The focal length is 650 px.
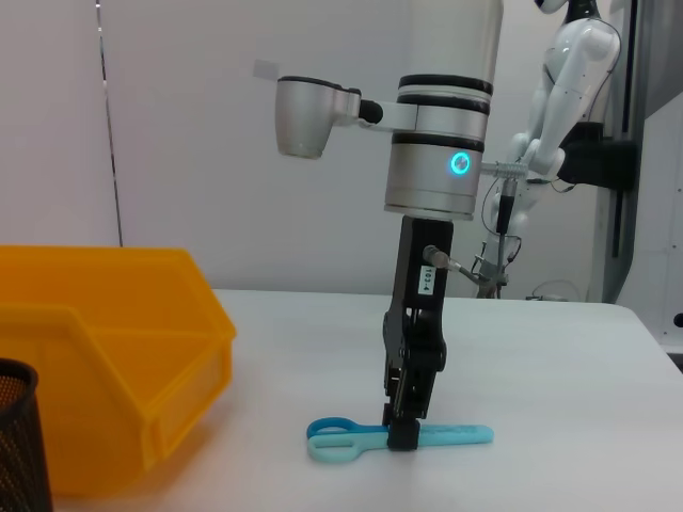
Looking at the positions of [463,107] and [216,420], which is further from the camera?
[216,420]

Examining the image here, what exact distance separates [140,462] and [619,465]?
0.928ft

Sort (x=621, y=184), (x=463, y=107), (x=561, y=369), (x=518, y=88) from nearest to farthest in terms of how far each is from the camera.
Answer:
(x=463, y=107), (x=561, y=369), (x=621, y=184), (x=518, y=88)

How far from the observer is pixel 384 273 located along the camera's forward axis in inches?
31.01

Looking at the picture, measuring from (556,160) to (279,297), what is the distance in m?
1.28

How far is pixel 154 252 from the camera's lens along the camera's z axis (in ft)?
1.52

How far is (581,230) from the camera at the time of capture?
213.1 cm

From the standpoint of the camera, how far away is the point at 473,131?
357 mm

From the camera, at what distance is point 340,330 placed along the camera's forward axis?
0.64m

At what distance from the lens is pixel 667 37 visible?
1.74m

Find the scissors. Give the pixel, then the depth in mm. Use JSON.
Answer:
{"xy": [459, 433], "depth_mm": 428}

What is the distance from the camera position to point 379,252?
0.79m

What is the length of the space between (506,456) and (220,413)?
0.20m

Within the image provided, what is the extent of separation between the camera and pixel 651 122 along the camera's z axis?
1795 mm

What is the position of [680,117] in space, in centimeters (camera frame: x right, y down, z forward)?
(93.2, -38.0, 177.0)

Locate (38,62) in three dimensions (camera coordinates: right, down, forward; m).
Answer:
(-0.302, -0.201, 0.671)

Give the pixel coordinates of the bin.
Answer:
[108,353]

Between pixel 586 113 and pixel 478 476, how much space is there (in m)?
1.73

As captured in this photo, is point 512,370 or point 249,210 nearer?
point 512,370
